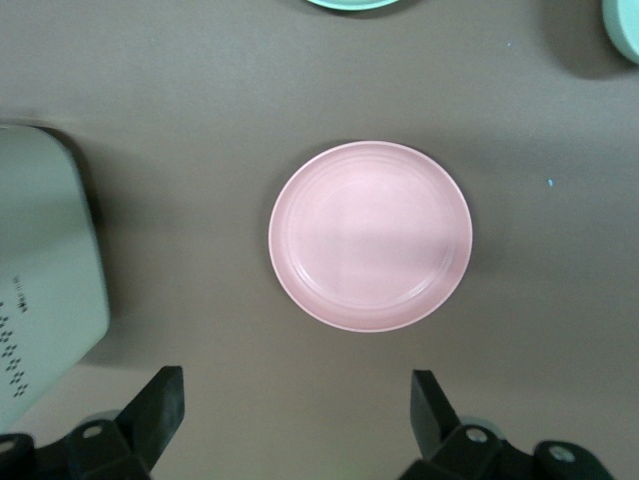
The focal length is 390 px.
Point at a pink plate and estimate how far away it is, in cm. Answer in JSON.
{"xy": [369, 235], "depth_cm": 40.2}
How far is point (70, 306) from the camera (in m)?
0.37
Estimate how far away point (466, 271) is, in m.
0.41
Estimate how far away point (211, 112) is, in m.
0.37
